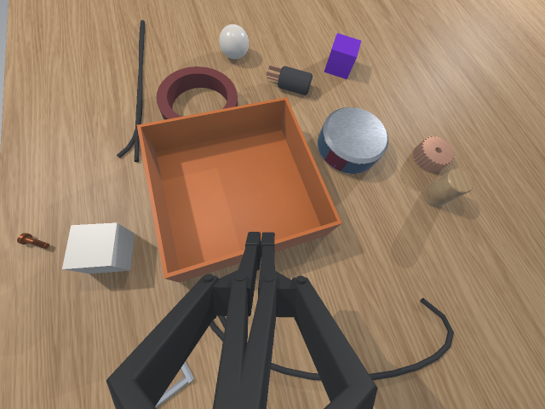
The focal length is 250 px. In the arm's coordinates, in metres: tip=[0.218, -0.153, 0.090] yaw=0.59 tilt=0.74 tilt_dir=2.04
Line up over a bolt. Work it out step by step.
Bolt: at (31, 240)
Spot straight below the gripper: (255, 266)
Error right in the picture ≈ -0.229 m
Error up in the picture ≈ 0.016 m
Picture right, in the arm's axes = (cos(yaw), sin(yaw)) = (cos(0.59), sin(0.59)) = (0.831, 0.556)
Picture up, in the arm's axes = (-sin(yaw), cos(yaw)) = (-0.556, 0.831)
Move = error right × picture right + error up × picture up = -0.229 × (0.831, 0.556) + 0.016 × (-0.556, 0.831) = (-0.199, -0.114) m
Target = tip + move = (0.218, -0.153) + (-0.199, -0.114) = (0.019, -0.267) m
Distance to move = √((-0.199)² + (-0.114)²) = 0.229 m
Lined up already (within 0.02 m)? 0.229 ≥ 0.02, so no
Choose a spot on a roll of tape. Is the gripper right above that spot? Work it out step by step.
Roll of tape: at (191, 82)
Spot straight below the gripper: (255, 266)
Error right in the picture ≈ -0.101 m
Error up in the picture ≈ 0.243 m
Picture right, in the arm's axes = (cos(yaw), sin(yaw)) = (cos(0.59), sin(0.59)) = (0.831, 0.556)
Picture up, in the arm's axes = (-sin(yaw), cos(yaw)) = (-0.556, 0.831)
Move = error right × picture right + error up × picture up = -0.101 × (0.831, 0.556) + 0.243 × (-0.556, 0.831) = (-0.219, 0.146) m
Target = tip + move = (0.218, -0.153) + (-0.219, 0.146) = (-0.001, -0.007) m
Distance to move = √((-0.219)² + 0.146²) = 0.263 m
Lined up (within 0.02 m)? 0.263 ≥ 0.02, so no
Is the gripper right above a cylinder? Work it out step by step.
Cylinder: at (448, 187)
Spot straight below the gripper: (255, 266)
Error right in the picture ≈ 0.217 m
Error up in the picture ≈ 0.090 m
Picture right, in the arm's axes = (cos(yaw), sin(yaw)) = (cos(0.59), sin(0.59)) = (0.831, 0.556)
Picture up, in the arm's axes = (-sin(yaw), cos(yaw)) = (-0.556, 0.831)
Move = error right × picture right + error up × picture up = 0.217 × (0.831, 0.556) + 0.090 × (-0.556, 0.831) = (0.130, 0.195) m
Target = tip + move = (0.218, -0.153) + (0.130, 0.195) = (0.348, 0.042) m
Distance to move = √(0.130² + 0.195²) = 0.234 m
Lined up (within 0.02 m)? 0.234 ≥ 0.02, so no
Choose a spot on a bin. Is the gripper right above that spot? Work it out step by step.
Bin: at (231, 186)
Spot straight below the gripper: (255, 266)
Error right in the picture ≈ -0.034 m
Error up in the picture ≈ 0.093 m
Picture right, in the arm's axes = (cos(yaw), sin(yaw)) = (cos(0.59), sin(0.59)) = (0.831, 0.556)
Picture up, in the arm's axes = (-sin(yaw), cos(yaw)) = (-0.556, 0.831)
Move = error right × picture right + error up × picture up = -0.034 × (0.831, 0.556) + 0.093 × (-0.556, 0.831) = (-0.080, 0.058) m
Target = tip + move = (0.218, -0.153) + (-0.080, 0.058) = (0.138, -0.095) m
Distance to move = √((-0.080)² + 0.058²) = 0.099 m
Lined up (within 0.02 m)? 0.099 ≥ 0.02, so no
